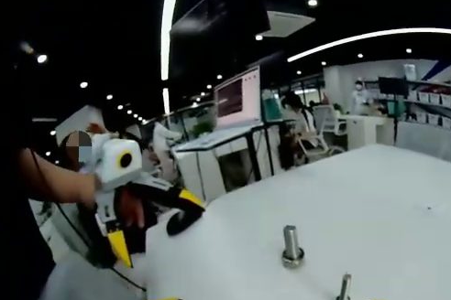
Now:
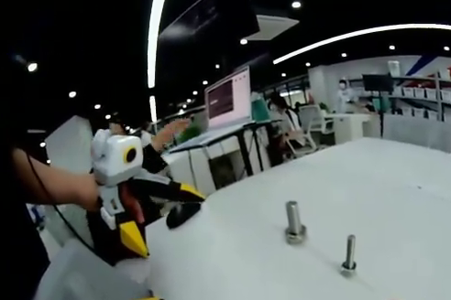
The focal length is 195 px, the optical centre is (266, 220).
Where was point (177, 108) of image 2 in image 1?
[190, 101]
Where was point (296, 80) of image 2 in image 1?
[311, 78]
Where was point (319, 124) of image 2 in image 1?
[332, 125]
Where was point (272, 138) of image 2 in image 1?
[284, 137]
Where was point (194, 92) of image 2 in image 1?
[208, 86]
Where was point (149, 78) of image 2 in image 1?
[163, 70]
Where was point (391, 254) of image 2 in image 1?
[389, 289]
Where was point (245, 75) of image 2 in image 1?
[255, 75]
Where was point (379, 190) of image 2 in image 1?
[387, 210]
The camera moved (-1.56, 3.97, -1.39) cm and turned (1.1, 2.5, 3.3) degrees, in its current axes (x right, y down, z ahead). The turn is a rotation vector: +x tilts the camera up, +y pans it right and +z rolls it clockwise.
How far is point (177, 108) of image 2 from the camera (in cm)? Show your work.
Match in image 1: (190, 101)
Lens distortion: too large to triangulate
Depth by eye: about 416.0 cm
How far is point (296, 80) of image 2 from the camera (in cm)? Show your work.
Match in image 1: (311, 78)
Lens distortion: too large to triangulate
Depth by eye: about 415.0 cm
